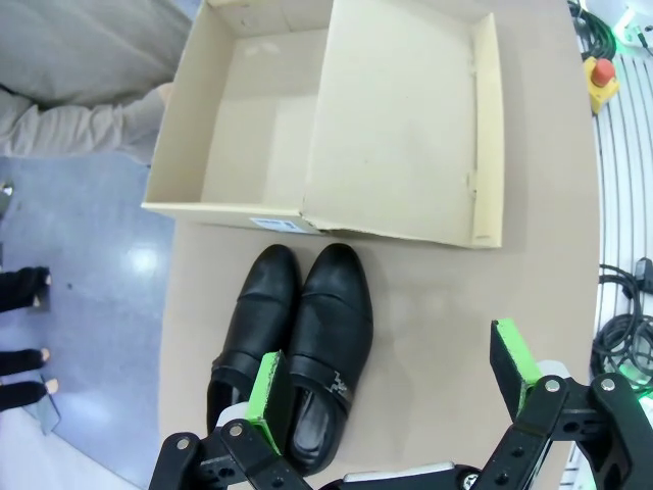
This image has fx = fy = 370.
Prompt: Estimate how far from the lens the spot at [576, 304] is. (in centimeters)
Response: approx. 38.3 centimeters

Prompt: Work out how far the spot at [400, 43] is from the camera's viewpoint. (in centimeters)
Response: approx. 40.4 centimeters

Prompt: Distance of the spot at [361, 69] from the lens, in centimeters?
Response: approx. 38.4 centimeters

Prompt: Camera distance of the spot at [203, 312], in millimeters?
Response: approx. 507 millimeters

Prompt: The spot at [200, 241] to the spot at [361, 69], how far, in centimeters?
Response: approx. 32.6 centimeters

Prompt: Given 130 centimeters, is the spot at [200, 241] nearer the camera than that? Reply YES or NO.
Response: YES

